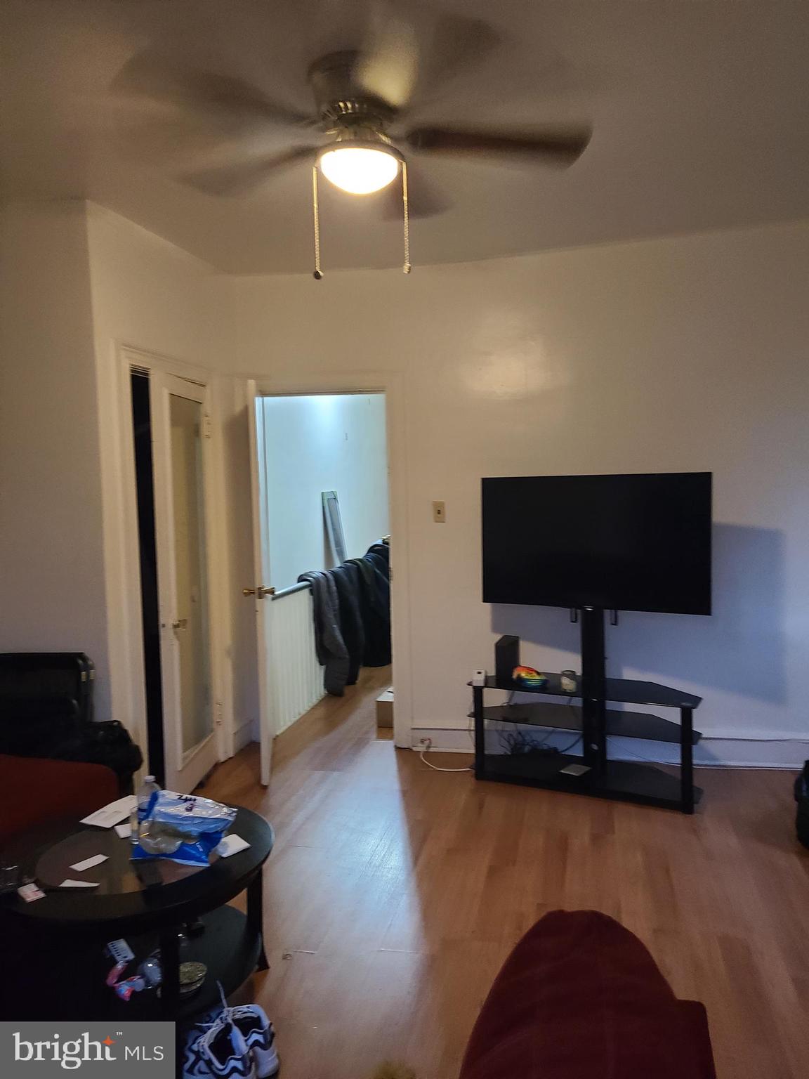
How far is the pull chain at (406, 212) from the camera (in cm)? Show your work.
Edge pixels: (406, 162), (407, 274)
True size ≈ 32.5 cm
Size in the image = √((407 - 406)² + (274 - 162)²) = 112 px
Focal length ≈ 810 px
Depth = focal length · true size / size in the image = 810 · 32.5 / 112 = 235.0 cm
